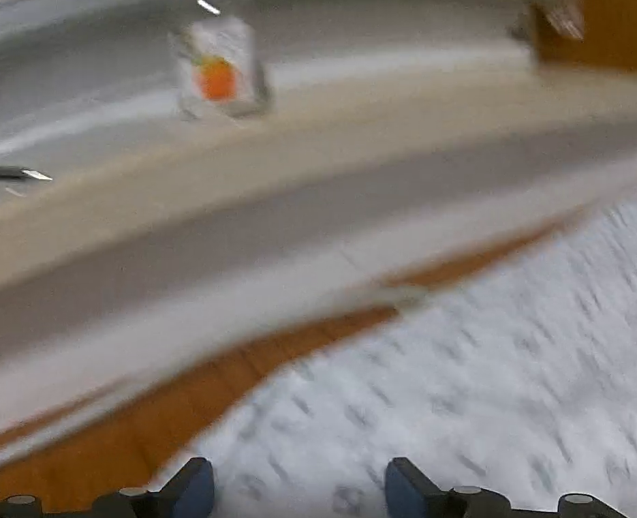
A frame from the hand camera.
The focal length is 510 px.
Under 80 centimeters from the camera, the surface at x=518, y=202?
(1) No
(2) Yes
2
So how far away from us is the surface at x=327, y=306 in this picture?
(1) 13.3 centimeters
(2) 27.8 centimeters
2
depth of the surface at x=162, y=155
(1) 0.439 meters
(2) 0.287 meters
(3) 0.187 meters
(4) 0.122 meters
3
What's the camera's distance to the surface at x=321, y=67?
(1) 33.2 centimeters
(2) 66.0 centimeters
1
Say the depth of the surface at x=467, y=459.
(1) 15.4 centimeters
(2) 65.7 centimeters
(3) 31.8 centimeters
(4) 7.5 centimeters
1
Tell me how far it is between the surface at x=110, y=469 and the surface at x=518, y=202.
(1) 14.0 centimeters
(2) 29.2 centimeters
2
